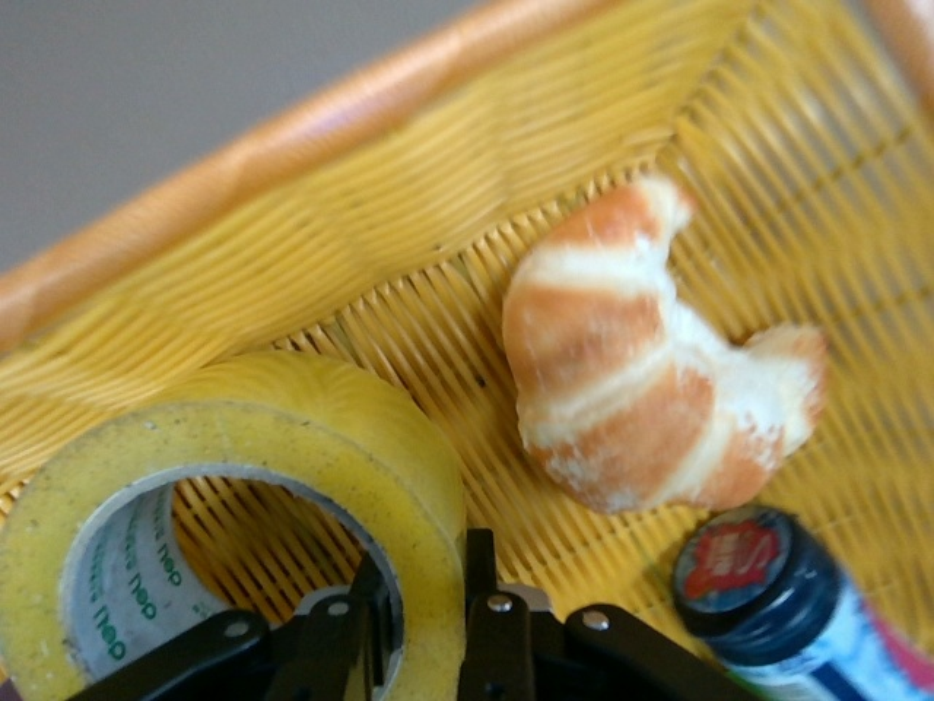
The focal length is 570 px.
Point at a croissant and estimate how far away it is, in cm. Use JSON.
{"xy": [647, 412], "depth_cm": 14.2}
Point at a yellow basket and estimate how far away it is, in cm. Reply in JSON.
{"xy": [358, 232], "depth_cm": 14.3}
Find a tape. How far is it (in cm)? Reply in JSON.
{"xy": [98, 584], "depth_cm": 13.5}
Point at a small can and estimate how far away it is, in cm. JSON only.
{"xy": [763, 592], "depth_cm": 16.2}
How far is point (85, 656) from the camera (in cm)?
12.8
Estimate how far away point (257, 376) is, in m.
0.132
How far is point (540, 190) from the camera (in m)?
0.168
